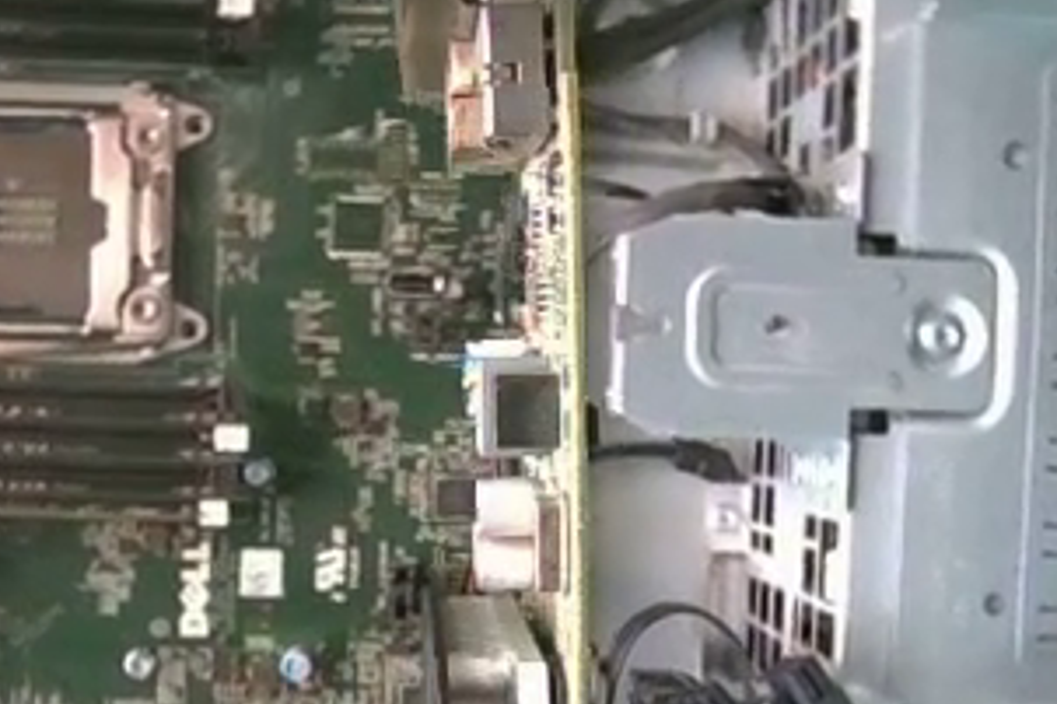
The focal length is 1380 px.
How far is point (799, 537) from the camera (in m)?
0.34
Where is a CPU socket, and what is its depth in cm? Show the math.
Position in the image: (15, 204)
Opposite edges: (16, 359), (25, 86)
Size in pixels = √((25 − 16)² + (359 − 86)²) = 273 px
Real size ≈ 7.4 cm
Depth = focal length × real size ÷ size in pixels = 1380 × 7.4 ÷ 273 = 37.4 cm
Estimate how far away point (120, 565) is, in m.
0.38
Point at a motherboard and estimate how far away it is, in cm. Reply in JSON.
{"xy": [1, 302], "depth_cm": 37.6}
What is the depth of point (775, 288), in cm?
30.3
